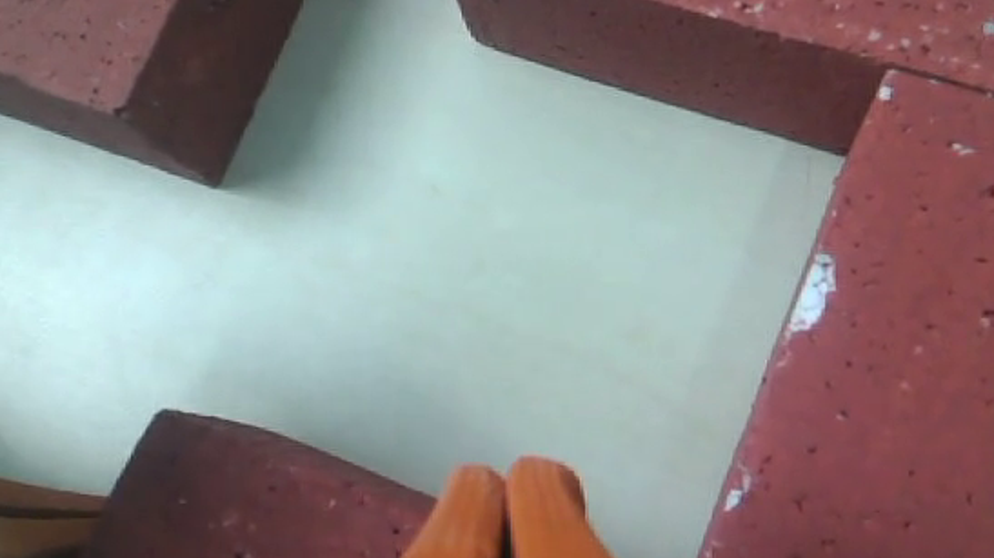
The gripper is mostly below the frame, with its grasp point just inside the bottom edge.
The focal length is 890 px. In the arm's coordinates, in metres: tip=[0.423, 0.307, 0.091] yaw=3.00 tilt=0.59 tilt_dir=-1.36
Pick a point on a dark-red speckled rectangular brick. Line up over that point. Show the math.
Dark-red speckled rectangular brick: at (898, 548)
Going straight down, the gripper lands at: (598, 503)
Gap right in the picture ≈ 0.060 m
Gap up in the picture ≈ -0.006 m
Picture right, in the arm's axes = (cos(yaw), sin(yaw)) = (cos(3.00), sin(3.00)) = (-0.990, 0.141)
Picture up, in the arm's axes = (-sin(yaw), cos(yaw)) = (-0.141, -0.990)
Move = gap right × picture right + gap up × picture up = 0.060 × (-0.990, 0.141) + (-0.006) × (-0.141, -0.990) = (-0.059, 0.014) m
Target = tip + move = (0.423, 0.307) + (-0.059, 0.014) = (0.364, 0.321) m
Length of the move = √((-0.059)² + 0.014²) = 0.061 m
Lined up before moving (within 0.02 m)? 0.061 ≥ 0.02, so no
